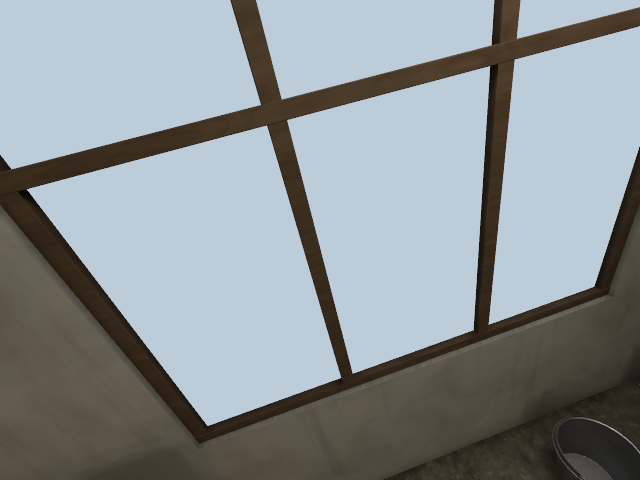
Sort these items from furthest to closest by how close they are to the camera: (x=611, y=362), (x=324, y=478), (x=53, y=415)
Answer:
(x=611, y=362) → (x=324, y=478) → (x=53, y=415)

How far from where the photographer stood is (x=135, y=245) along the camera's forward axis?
67.7cm

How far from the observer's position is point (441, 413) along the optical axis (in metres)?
1.250

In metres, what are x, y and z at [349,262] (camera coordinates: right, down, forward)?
(0.087, 0.067, 0.837)

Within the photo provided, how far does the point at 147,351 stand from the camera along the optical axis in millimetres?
805

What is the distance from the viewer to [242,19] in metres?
0.516

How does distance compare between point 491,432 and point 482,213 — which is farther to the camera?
point 491,432

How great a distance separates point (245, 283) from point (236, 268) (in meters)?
0.055

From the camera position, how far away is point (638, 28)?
2.353 ft

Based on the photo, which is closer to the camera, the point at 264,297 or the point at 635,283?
the point at 264,297

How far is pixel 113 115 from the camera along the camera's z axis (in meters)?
0.556

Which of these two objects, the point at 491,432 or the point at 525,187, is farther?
the point at 491,432

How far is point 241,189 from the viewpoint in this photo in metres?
0.674

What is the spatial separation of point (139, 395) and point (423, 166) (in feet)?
3.397

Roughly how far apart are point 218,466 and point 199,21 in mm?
1373

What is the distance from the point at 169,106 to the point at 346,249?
541 mm

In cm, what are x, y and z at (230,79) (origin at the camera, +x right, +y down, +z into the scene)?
(-18.2, -32.6, 57.3)

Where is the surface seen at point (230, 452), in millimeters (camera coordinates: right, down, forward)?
(-329, 781, 1037)

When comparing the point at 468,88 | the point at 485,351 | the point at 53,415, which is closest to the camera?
the point at 468,88

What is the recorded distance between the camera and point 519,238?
94.8 cm

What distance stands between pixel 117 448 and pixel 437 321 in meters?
1.147

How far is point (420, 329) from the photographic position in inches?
40.94

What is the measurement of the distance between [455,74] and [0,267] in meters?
1.068
